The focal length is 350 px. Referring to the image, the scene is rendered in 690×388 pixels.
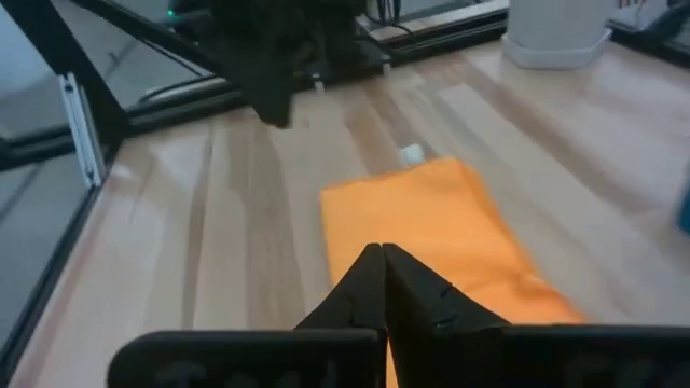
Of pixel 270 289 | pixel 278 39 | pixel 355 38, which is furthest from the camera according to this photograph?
pixel 355 38

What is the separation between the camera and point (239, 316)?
270 millimetres

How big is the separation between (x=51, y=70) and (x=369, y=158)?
45.9cm

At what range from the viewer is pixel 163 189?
1.345ft

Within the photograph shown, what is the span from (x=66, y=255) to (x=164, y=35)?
0.30m

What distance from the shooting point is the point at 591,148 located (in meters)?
0.34

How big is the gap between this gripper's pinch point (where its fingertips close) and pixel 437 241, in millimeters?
191

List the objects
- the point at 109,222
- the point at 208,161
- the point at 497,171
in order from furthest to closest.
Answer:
1. the point at 208,161
2. the point at 109,222
3. the point at 497,171

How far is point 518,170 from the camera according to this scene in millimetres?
335

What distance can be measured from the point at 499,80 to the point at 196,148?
414 mm

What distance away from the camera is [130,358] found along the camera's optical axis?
1.38 inches

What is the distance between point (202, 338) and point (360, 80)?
53.5 centimetres

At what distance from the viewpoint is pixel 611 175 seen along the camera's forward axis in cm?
31.1

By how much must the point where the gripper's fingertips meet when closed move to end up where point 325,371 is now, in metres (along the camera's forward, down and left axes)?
(-0.074, -0.001, 0.013)

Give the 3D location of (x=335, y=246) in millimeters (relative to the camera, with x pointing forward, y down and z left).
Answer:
(303, 43, 9)

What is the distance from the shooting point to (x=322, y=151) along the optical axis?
0.41 m

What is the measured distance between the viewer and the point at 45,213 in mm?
412

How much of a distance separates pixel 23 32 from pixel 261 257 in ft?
1.34

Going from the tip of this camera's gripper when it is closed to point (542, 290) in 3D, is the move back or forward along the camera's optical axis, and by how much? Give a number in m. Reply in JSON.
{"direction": "forward", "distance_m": 0.131}

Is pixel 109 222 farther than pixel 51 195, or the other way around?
pixel 51 195

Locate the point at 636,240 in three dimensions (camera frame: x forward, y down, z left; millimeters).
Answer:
(260, 34, -217)

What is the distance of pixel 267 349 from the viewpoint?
0.04 meters

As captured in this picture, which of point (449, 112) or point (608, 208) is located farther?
point (449, 112)

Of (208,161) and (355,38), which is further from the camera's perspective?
(355,38)

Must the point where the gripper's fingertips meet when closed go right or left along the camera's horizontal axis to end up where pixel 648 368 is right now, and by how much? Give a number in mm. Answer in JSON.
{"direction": "right", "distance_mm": 20}

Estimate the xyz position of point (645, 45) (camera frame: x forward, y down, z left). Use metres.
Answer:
(0.456, -0.198, -0.392)

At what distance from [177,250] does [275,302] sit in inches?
4.91
